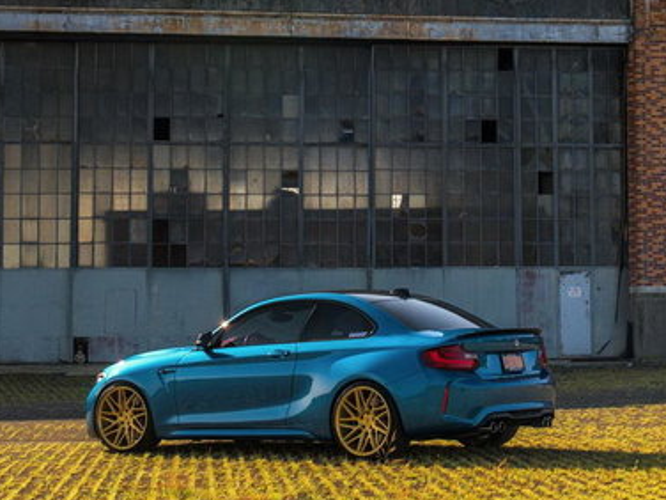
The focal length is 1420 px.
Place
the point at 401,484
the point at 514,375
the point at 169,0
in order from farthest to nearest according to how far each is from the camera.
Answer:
the point at 169,0 > the point at 514,375 > the point at 401,484

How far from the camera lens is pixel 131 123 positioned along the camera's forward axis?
90.3 feet

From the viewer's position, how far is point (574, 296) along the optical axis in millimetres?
28242

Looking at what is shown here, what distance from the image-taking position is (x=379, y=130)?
91.6ft

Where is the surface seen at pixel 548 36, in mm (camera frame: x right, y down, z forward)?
(4275, -4246, 27872)

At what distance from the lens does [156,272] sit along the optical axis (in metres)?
27.5

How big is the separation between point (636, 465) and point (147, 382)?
4.36 meters

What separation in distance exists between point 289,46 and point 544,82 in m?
5.16

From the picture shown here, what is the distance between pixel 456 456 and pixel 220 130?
16.7m

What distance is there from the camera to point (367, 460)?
11.5 metres

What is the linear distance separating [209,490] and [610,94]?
2023cm

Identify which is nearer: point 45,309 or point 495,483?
point 495,483

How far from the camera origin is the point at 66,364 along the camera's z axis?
2727cm

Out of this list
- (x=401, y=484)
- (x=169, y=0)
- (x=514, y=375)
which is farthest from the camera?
(x=169, y=0)

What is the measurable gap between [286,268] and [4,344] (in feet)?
17.8

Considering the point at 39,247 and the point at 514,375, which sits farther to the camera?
the point at 39,247

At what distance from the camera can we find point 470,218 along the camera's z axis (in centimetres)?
2812

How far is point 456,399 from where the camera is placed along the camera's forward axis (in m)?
11.3

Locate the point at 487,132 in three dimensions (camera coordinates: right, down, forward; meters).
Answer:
(3.10, -2.35, 28.17)

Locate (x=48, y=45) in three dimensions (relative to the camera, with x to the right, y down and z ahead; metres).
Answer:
(-5.39, -3.90, 27.44)

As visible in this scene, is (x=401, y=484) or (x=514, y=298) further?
(x=514, y=298)

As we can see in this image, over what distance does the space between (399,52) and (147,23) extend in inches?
193

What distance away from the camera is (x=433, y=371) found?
1132cm
